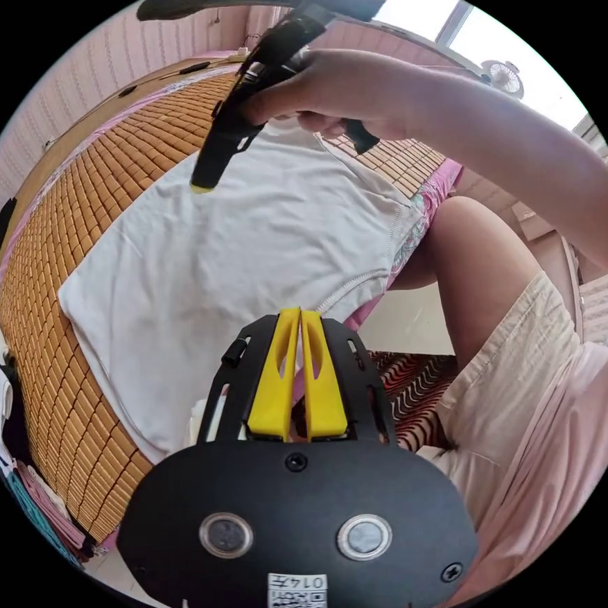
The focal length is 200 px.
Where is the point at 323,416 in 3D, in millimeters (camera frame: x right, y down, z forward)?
(7, 40, 63)

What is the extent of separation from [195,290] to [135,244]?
0.120 meters

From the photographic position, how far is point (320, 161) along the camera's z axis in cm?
26.0

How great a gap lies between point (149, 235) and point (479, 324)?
0.456 meters

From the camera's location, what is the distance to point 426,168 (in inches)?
12.37

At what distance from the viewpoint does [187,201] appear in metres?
0.211

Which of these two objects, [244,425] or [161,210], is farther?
[161,210]

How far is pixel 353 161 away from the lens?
0.271 meters

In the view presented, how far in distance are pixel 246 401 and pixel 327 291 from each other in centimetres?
16.4

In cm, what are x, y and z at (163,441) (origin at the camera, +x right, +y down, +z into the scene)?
(-15.4, 15.0, 14.7)

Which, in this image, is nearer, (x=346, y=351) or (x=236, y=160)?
(x=346, y=351)

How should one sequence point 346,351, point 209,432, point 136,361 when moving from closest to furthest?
point 209,432 < point 346,351 < point 136,361

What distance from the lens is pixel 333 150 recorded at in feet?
0.894

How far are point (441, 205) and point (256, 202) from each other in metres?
0.363

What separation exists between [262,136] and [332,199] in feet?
0.604

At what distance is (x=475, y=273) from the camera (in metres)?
0.224

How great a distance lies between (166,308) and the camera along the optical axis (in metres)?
0.180

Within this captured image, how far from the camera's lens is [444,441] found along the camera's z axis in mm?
190

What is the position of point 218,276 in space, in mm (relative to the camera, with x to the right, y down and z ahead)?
(-92, -29, 196)

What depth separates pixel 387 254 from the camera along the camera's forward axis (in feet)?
0.798

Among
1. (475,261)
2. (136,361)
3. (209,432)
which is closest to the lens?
(209,432)

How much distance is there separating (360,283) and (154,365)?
254mm
